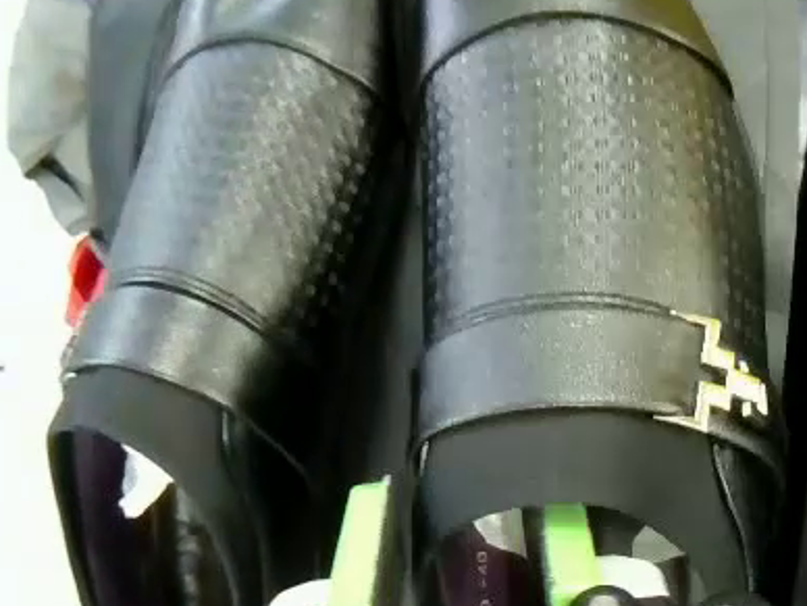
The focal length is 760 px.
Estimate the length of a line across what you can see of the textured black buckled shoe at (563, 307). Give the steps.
Real size ≈ 7.3 cm
Endpoints: (426, 305), (763, 310)
Size in the image = sqrt((763 - 426)^2 + (310 - 305)^2) = 337 px
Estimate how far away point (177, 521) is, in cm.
23.3
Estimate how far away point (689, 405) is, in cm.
13.5
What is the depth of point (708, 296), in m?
0.144
